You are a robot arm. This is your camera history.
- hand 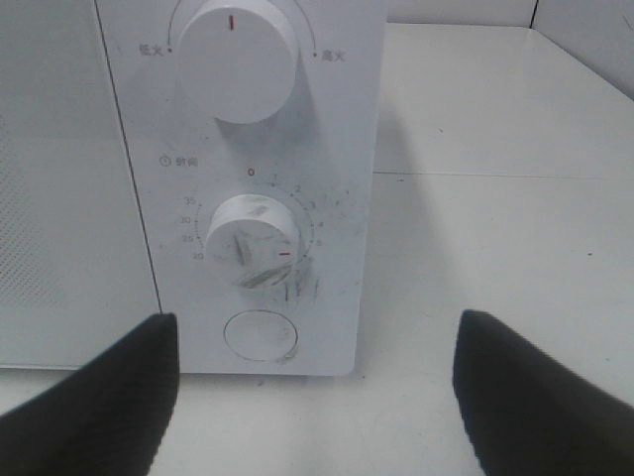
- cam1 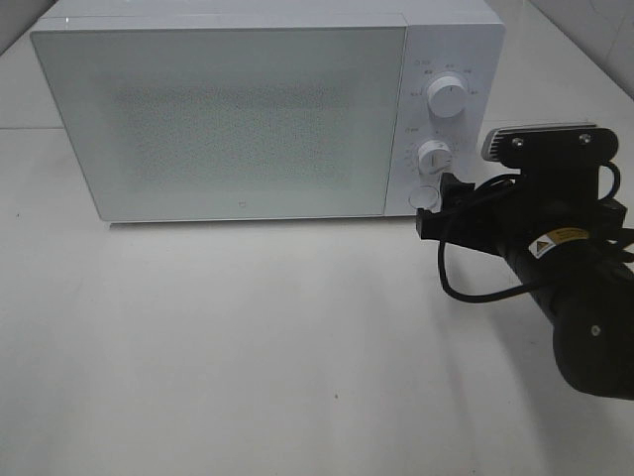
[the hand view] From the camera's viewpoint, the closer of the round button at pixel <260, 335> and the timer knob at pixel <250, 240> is the timer knob.
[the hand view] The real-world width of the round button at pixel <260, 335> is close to 3.5 cm.
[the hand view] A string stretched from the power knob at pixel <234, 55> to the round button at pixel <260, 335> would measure 13.9 cm.
